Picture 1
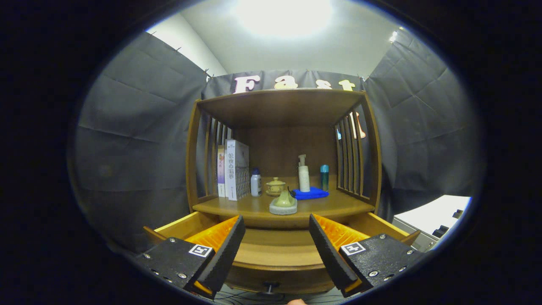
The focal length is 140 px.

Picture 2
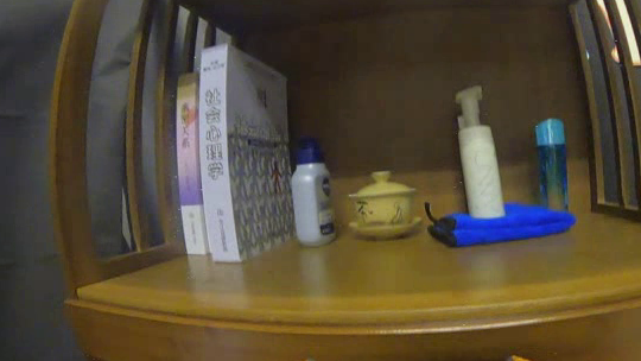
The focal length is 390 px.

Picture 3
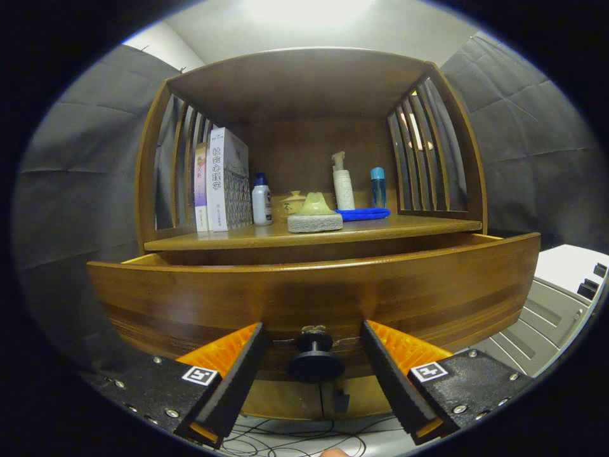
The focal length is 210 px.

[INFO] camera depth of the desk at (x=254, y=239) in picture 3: 25.1 centimeters
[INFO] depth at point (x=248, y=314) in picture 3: 13.7 centimeters
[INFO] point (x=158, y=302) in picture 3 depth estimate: 13.8 centimeters
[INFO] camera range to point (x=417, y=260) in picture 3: 13.2 centimeters
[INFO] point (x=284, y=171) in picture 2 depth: 50.4 centimeters
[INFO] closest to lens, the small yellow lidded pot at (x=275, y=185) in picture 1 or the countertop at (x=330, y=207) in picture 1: The countertop
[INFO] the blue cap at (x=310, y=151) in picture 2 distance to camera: 43.7 centimeters
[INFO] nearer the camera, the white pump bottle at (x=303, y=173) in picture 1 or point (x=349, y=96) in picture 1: Point (x=349, y=96) in picture 1
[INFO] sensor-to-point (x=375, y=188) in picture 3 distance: 49.1 centimeters
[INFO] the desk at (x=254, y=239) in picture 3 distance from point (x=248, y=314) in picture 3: 12.9 centimeters
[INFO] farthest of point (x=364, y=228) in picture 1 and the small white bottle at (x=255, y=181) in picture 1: The small white bottle at (x=255, y=181) in picture 1
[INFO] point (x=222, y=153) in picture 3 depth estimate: 37.1 centimeters
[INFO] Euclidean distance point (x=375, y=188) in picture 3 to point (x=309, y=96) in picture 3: 32.5 centimeters
